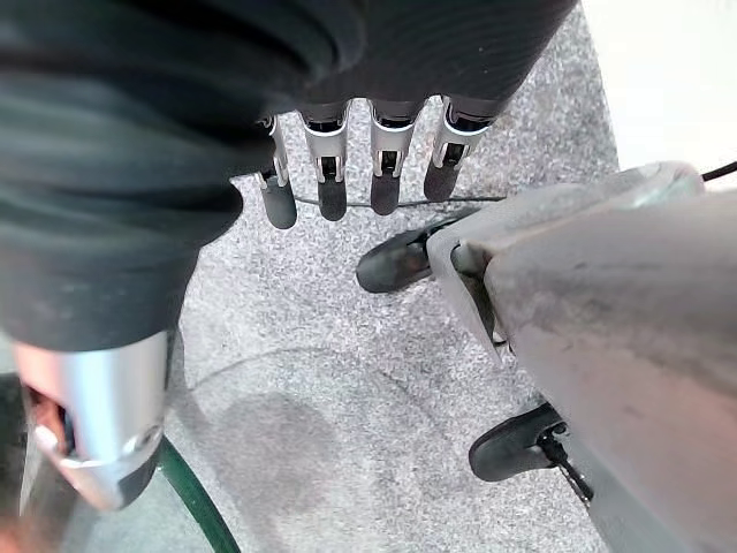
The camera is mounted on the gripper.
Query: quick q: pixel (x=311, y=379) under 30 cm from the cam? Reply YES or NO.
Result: NO
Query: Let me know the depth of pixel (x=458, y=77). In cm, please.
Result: Close to 7.4 cm.
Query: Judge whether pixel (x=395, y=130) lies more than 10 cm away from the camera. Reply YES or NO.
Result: YES
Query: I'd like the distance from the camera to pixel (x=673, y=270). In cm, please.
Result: Around 7.4 cm.
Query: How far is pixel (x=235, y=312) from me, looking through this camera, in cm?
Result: 60.5 cm or so.
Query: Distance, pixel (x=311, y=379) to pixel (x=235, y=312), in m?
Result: Around 0.168 m.
